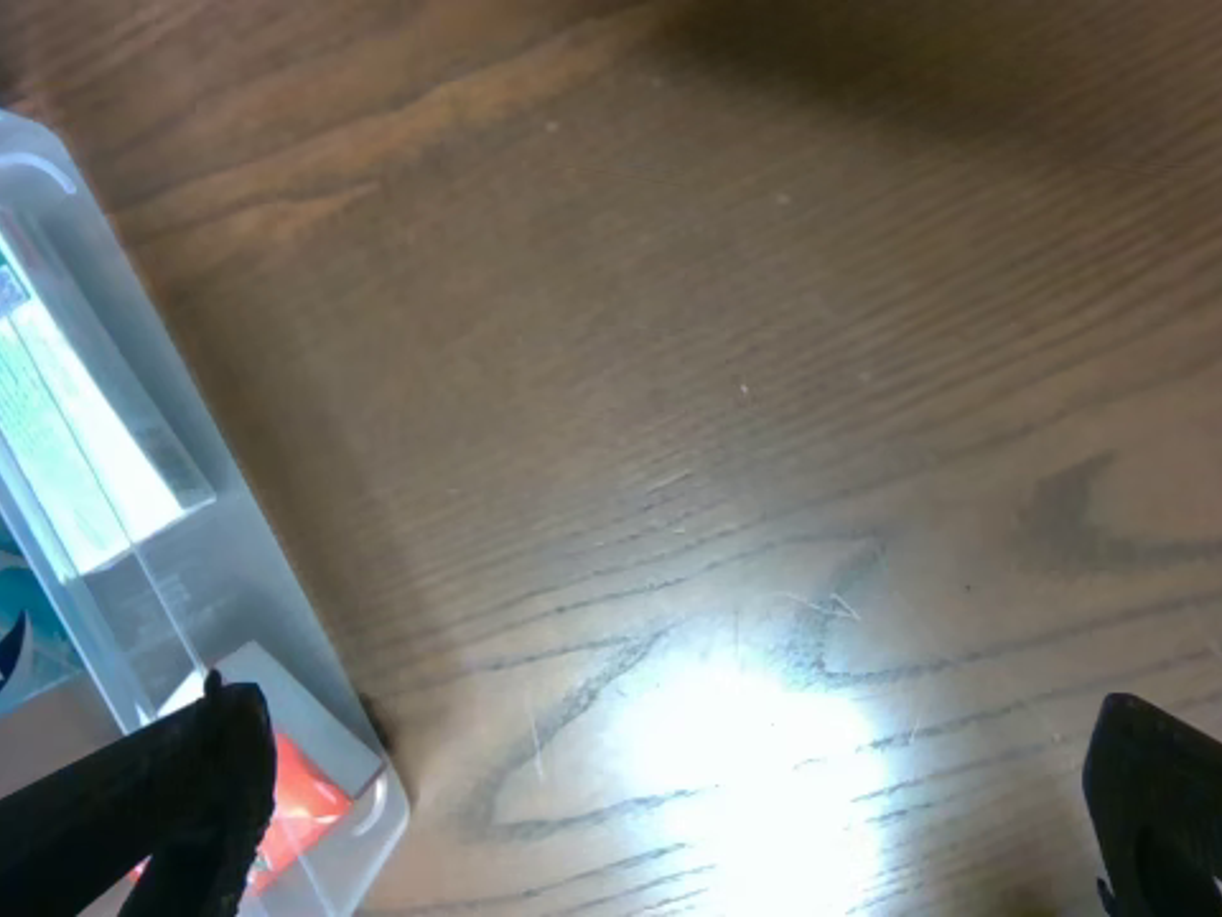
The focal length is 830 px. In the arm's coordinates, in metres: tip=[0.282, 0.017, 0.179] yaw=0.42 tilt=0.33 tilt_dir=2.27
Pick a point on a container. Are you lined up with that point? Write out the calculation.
Container: at (14, 304)
Where the gripper would land: (734, 497)
Offset right in the picture ≈ -0.236 m
Offset up in the picture ≈ 0.066 m
Picture right, in the arm's axes = (cos(yaw), sin(yaw)) = (cos(0.42), sin(0.42)) = (0.913, 0.408)
Picture up, in the arm's axes = (-sin(yaw), cos(yaw)) = (-0.408, 0.913)
Move = offset right * picture right + offset up * picture up = -0.236 * (0.913, 0.408) + 0.066 * (-0.408, 0.913) = (-0.242, -0.036) m
Goal = tip + move = (0.282, 0.017) + (-0.242, -0.036) = (0.040, -0.019) m
Distance to move = sqrt((-0.242)^2 + (-0.036)^2) = 0.245 m
Lined up (within 0.02 m)? 0.245 >= 0.02, so no
